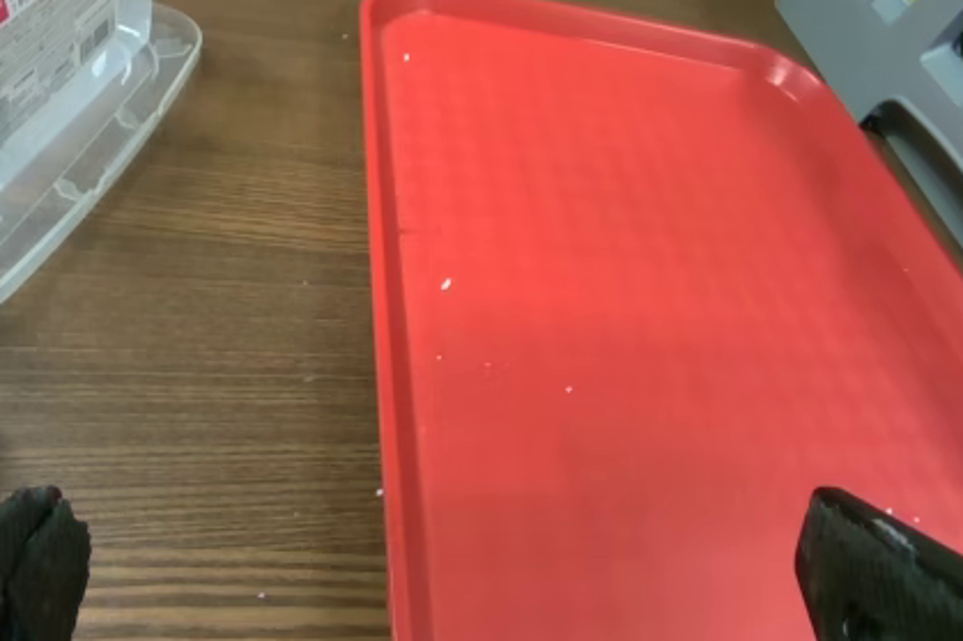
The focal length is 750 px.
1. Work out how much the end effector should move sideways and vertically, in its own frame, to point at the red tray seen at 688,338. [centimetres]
right 10.1 cm, then down 9.2 cm
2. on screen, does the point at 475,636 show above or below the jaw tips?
below
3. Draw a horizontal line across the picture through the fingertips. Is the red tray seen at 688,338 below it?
no
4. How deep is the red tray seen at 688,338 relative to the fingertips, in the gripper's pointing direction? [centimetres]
19.1 cm
